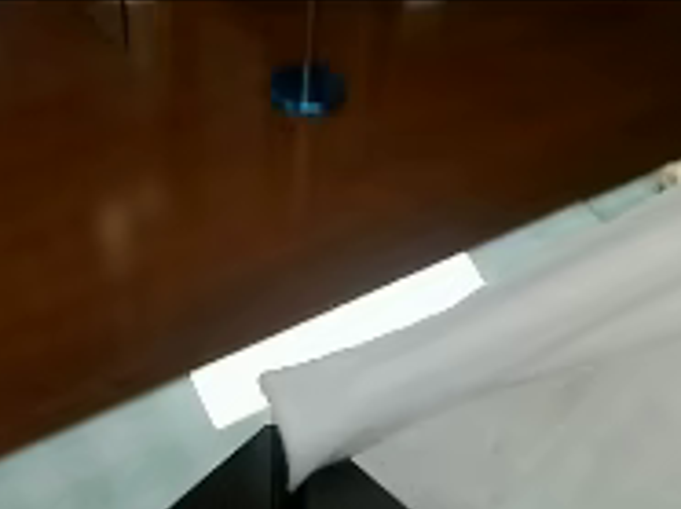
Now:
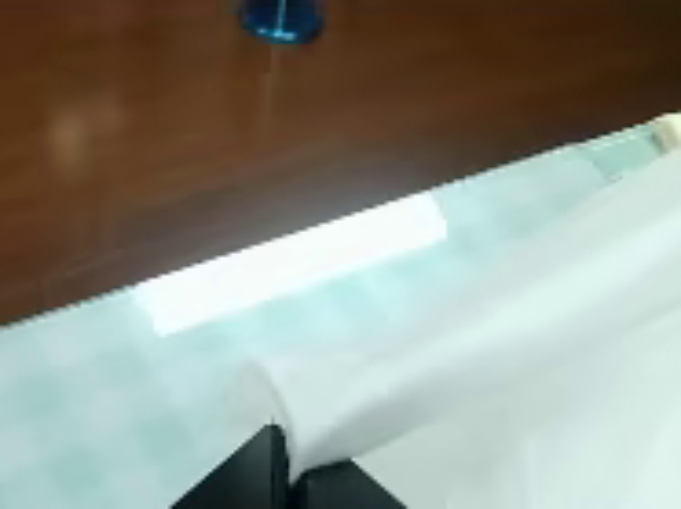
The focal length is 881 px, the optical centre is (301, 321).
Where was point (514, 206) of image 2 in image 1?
[530, 264]
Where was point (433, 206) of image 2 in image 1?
[453, 271]
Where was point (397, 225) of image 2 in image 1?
[419, 292]
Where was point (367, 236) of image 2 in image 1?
[392, 305]
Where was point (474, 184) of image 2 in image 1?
[490, 247]
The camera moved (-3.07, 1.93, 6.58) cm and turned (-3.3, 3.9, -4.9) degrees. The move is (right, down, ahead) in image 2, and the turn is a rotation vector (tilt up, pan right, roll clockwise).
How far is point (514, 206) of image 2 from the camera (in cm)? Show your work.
Same point in image 1: (530, 264)
Lens distortion: small
Without the rotation = (530, 264) rotated by (3.3, -3.9, 4.9) degrees = (474, 231)
Disparity in x = 474 − 514 = -40 px
Pixels from centre = 474 − 301 = 173 px
Depth = (focal length × move right − pixels from centre × move ahead) ÷ disparity = (881 × (-3.07) − 173 × 6.58) ÷ (-40) = (-2704.67 − 1138.34) ÷ (-40) = -3843.01 ÷ (-40) = 96.1 cm
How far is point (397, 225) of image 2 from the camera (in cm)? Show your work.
Same point in image 1: (419, 292)
Lens distortion: small
Without the rotation = (419, 292) rotated by (3.3, -3.9, 4.9) degrees = (363, 249)
Disparity in x = 363 − 397 = -34 px
Pixels from centre = 363 − 301 = 62 px
Depth = (focal length × move right − pixels from centre × move ahead) ÷ disparity = (881 × (-3.07) − 62 × 6.58) ÷ (-34) = (-2704.67 − 407.96) ÷ (-34) = -3112.63 ÷ (-34) = 91.5 cm
